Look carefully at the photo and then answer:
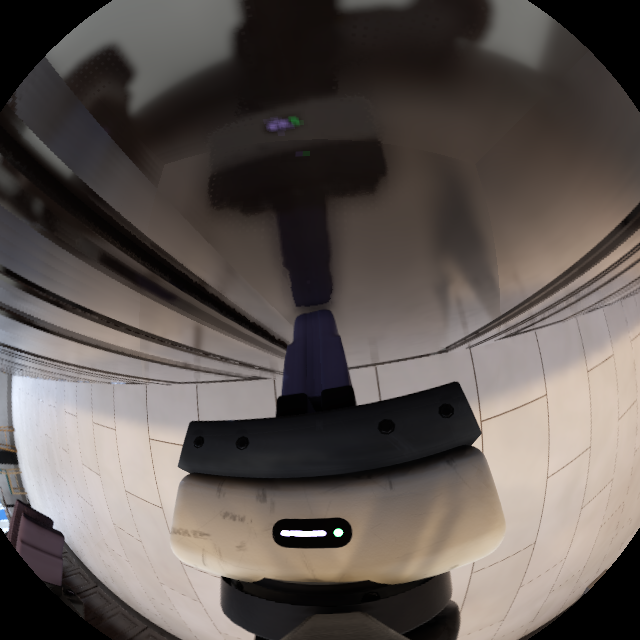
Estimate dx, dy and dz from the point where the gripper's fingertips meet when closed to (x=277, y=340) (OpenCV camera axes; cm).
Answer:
(-4.1, 1.0, 8.4)

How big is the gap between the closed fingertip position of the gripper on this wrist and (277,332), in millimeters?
58

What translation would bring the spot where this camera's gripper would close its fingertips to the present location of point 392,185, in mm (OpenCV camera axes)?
(17, -42, -84)

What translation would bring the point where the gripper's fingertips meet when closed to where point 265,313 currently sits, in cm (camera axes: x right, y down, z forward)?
(-3.2, -1.4, 0.1)

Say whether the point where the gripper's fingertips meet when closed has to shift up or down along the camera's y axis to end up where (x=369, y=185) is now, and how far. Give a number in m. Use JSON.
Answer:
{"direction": "up", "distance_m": 0.041}

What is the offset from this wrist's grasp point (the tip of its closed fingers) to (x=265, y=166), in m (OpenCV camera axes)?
(-0.012, -0.041, -0.092)

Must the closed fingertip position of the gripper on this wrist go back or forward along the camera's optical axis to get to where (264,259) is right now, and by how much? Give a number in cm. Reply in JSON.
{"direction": "back", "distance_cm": 5.9}

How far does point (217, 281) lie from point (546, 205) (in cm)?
13.4

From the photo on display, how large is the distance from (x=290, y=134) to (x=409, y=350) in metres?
0.33

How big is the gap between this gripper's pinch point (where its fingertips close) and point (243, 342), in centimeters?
7.0

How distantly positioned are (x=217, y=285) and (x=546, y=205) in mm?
137

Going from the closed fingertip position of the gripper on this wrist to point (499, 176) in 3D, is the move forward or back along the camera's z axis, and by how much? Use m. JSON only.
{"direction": "back", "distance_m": 0.092}

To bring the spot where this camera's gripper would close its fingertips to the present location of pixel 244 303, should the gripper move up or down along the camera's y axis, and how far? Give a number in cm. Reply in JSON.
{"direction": "up", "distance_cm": 1.9}

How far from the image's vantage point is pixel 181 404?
0.66 meters

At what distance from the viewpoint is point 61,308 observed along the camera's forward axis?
0.07 metres

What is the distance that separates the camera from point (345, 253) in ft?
0.24

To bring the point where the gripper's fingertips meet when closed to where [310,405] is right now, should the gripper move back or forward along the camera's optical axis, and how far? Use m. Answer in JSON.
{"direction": "back", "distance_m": 0.051}

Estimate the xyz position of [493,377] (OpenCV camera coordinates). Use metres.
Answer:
(0.506, 0.168, 0.523)

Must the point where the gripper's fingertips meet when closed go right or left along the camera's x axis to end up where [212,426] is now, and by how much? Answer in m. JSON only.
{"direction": "left", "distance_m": 0.038}

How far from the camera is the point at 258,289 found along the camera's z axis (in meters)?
0.09
